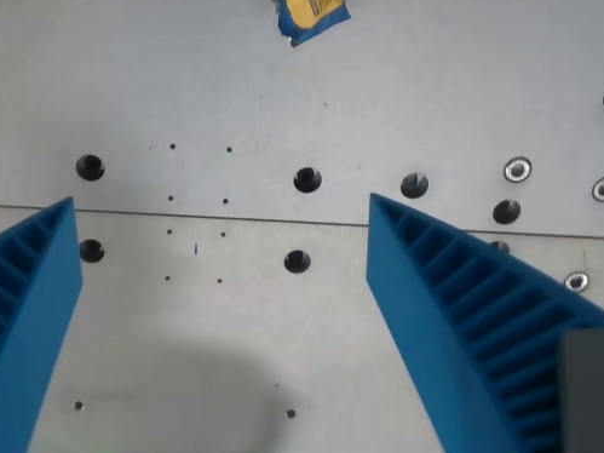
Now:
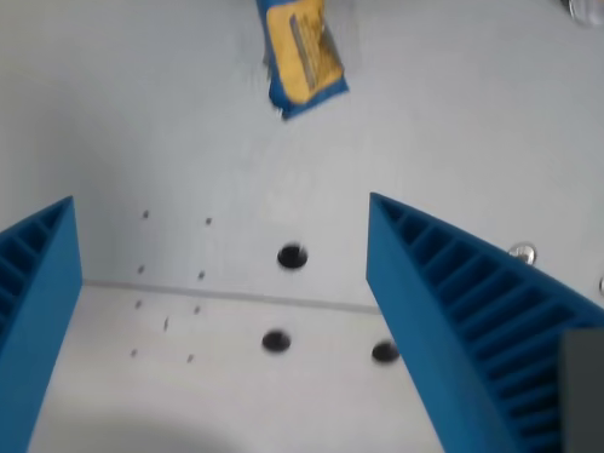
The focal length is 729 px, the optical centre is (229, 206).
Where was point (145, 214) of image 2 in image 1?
[172, 146]
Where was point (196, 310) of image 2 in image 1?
[223, 235]
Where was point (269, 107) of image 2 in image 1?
[278, 36]
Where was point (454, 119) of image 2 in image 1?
[448, 41]
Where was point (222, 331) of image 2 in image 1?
[246, 254]
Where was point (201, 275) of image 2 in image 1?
[225, 201]
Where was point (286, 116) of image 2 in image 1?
[294, 44]
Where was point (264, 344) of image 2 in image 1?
[286, 265]
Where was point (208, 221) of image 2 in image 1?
[229, 149]
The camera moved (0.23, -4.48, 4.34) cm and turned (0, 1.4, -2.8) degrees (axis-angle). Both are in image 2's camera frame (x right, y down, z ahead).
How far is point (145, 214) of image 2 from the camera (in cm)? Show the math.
Match in image 1: (172, 146)
Lens distortion: small
With the camera's turn undone = (172, 146) rotated by (0, -1.4, 2.8) degrees = (157, 143)
Disparity in y = 143 - 214 = -71 px
Pixels from centre = 143 - 206 = -63 px
Depth = (focal length × move down - pixels from centre × move ahead) / disparity = (729 × (-4.48) - (-63) × 4.34) / (-71) = (-3265.92 - (-273.42)) / (-71) = -2992.5 / (-71) = 42.1 cm
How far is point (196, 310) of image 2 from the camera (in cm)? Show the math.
Match in image 1: (223, 235)
Lens distortion: small
With the camera's turn undone = (223, 235) rotated by (0, -1.4, 2.8) degrees = (204, 234)
Disparity in y = 234 - 310 = -76 px
Pixels from centre = 234 - 206 = 28 px
Depth = (focal length × move down - pixels from centre × move ahead) / disparity = (729 × (-4.48) - 28 × 4.34) / (-76) = (-3265.92 - 121.52) / (-76) = -3387.44 / (-76) = 44.6 cm
